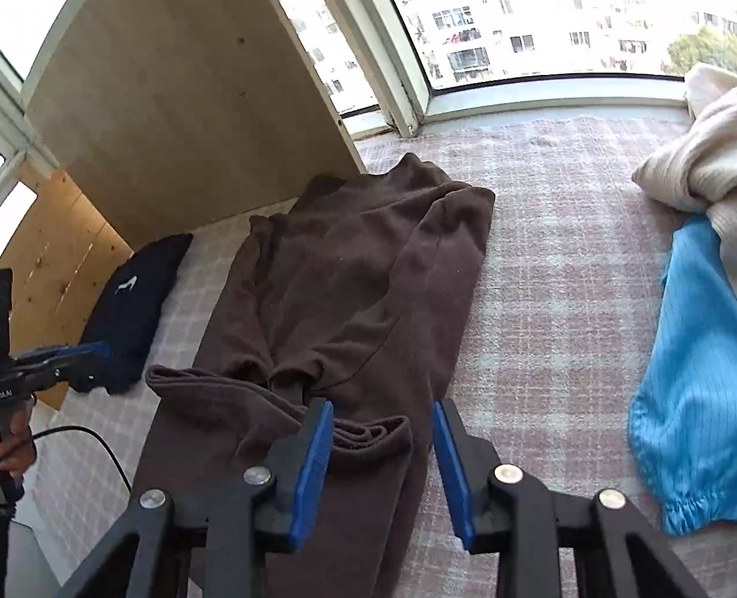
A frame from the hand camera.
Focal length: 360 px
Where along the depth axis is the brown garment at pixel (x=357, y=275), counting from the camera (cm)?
about 29.3 centimeters
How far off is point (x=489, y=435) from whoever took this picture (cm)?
about 19.7 centimeters
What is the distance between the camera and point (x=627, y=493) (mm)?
about 139 millimeters
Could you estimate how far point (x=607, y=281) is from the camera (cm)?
about 21.1 centimeters
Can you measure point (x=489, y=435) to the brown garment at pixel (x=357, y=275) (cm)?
about 16.2 centimeters
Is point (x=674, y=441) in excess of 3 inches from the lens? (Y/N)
Y
